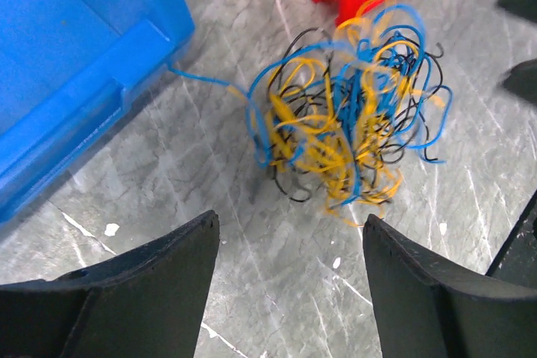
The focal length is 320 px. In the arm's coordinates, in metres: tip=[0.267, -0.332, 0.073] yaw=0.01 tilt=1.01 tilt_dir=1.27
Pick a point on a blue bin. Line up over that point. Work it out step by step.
Blue bin: pixel (82, 52)
Spot straight below the gripper: (253, 212)
Offset right in the image ≈ -0.093 m
Offset up in the image ≈ 0.082 m
Image right, in the arm's axes = (cos(yaw), sin(yaw)) = (cos(0.01), sin(0.01)) = (1.000, 0.010)
Image up, in the arm's axes = (-sin(yaw), cos(yaw)) = (-0.010, 1.000)
Move = offset right * image right + offset up * image up = -0.093 * (1.000, 0.010) + 0.082 * (-0.010, 1.000) = (-0.094, 0.081) m
Goal = tip + move = (0.267, -0.332) + (-0.094, 0.081) = (0.173, -0.251) m
Distance to move = sqrt((-0.094)^2 + 0.081^2) = 0.124 m
Lined up before moving (within 0.02 m)? 0.124 >= 0.02, so no
